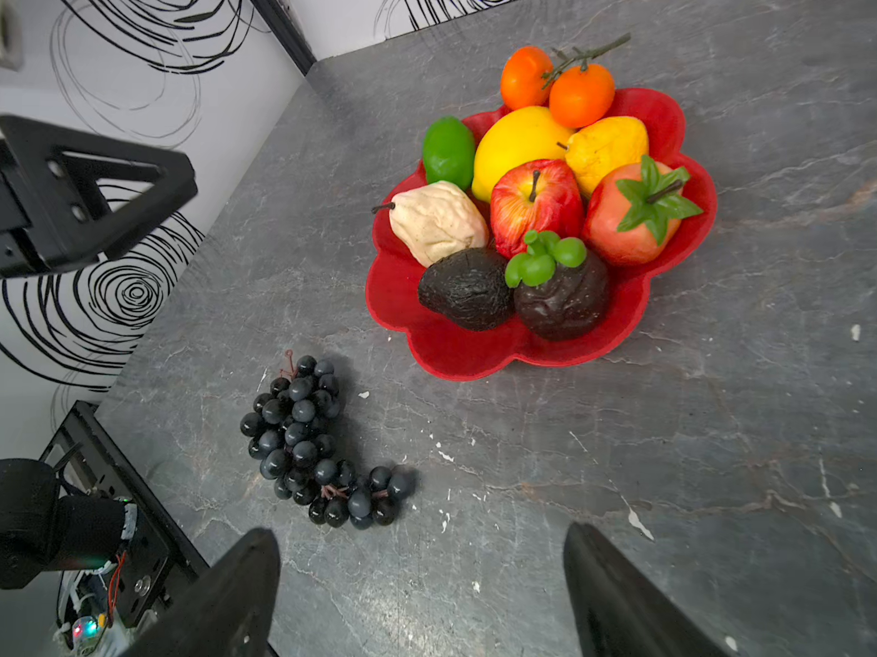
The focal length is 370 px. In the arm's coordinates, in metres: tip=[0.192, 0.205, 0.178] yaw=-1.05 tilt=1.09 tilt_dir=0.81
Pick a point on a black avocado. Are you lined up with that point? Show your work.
Black avocado: at (462, 290)
Going straight down, the gripper lands at: (550, 559)
Offset right in the picture ≈ -0.020 m
Offset up in the picture ≈ 0.157 m
Picture right, in the arm's axes = (cos(yaw), sin(yaw)) = (cos(-1.05), sin(-1.05)) = (0.498, -0.867)
Picture up, in the arm's axes = (-sin(yaw), cos(yaw)) = (0.867, 0.498)
Move = offset right · picture right + offset up · picture up = -0.020 · (0.498, -0.867) + 0.157 · (0.867, 0.498) = (0.126, 0.096) m
Goal = tip + move = (0.192, 0.205) + (0.126, 0.096) = (0.318, 0.301) m
Distance to move = √(0.126² + 0.096²) = 0.158 m
Lined up (within 0.02 m)? 0.158 ≥ 0.02, so no
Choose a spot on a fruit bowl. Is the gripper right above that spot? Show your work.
Fruit bowl: at (458, 355)
Going straight down, the gripper lands at: (550, 559)
Offset right in the picture ≈ -0.035 m
Offset up in the picture ≈ 0.122 m
Picture right, in the arm's axes = (cos(yaw), sin(yaw)) = (cos(-1.05), sin(-1.05)) = (0.498, -0.867)
Picture up, in the arm's axes = (-sin(yaw), cos(yaw)) = (0.867, 0.498)
Move = offset right · picture right + offset up · picture up = -0.035 · (0.498, -0.867) + 0.122 · (0.867, 0.498) = (0.088, 0.091) m
Goal = tip + move = (0.192, 0.205) + (0.088, 0.091) = (0.280, 0.296) m
Distance to move = √(0.088² + 0.091²) = 0.127 m
Lined up (within 0.02 m)? 0.127 ≥ 0.02, so no
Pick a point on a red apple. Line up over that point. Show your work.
Red apple: at (537, 200)
Going straight down, the gripper lands at: (550, 559)
Offset right in the picture ≈ 0.043 m (measured in the arm's xy plane; from this camera angle, the point appears left of the landing spot)
Offset up in the picture ≈ 0.196 m
Picture right, in the arm's axes = (cos(yaw), sin(yaw)) = (cos(-1.05), sin(-1.05)) = (0.498, -0.867)
Picture up, in the arm's axes = (-sin(yaw), cos(yaw)) = (0.867, 0.498)
Move = offset right · picture right + offset up · picture up = 0.043 · (0.498, -0.867) + 0.196 · (0.867, 0.498) = (0.191, 0.060) m
Goal = tip + move = (0.192, 0.205) + (0.191, 0.060) = (0.383, 0.265) m
Distance to move = √(0.191² + 0.060²) = 0.200 m
Lined up before moving (within 0.02 m)? 0.200 ≥ 0.02, so no
